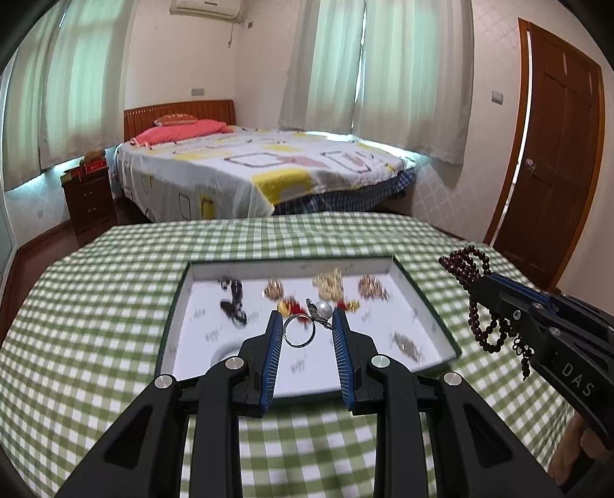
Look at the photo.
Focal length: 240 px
Figure out whether the spot at pixel 478,154 or the green-edged jewelry tray at 423,303 is nearer the camera.
The green-edged jewelry tray at 423,303.
What is the depth value of the pearl at 305,326? Round it.
29cm.
Compute the depth difference, the spot at pixel 257,89 minus the bed at 258,172. Round it.
152cm.
How far apart are the pearl at 305,326 and the green-edged jewelry tray at 423,303 in real space, point to point? Round it.
17cm.
Looking at this photo, what's the depth of the spot at pixel 286,66? Round it.
187cm.
